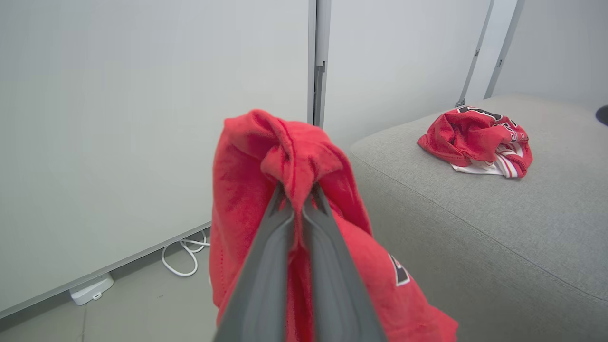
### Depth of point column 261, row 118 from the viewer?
The camera depth at point column 261, row 118 is 9.4 centimetres.

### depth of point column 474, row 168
Point column 474, row 168 sits 42.9 centimetres from the camera.

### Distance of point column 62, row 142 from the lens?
The distance from the camera to point column 62, row 142 comes out to 43.2 centimetres.

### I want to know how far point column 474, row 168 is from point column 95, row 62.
A string stretched from point column 474, row 168 to point column 95, row 62 would measure 73.5 centimetres.

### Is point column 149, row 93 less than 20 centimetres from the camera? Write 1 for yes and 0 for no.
0

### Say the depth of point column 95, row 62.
The camera sees point column 95, row 62 at a depth of 41.5 centimetres.

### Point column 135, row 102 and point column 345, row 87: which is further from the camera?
Seen from the camera, of point column 135, row 102 and point column 345, row 87 the further one is point column 345, row 87.

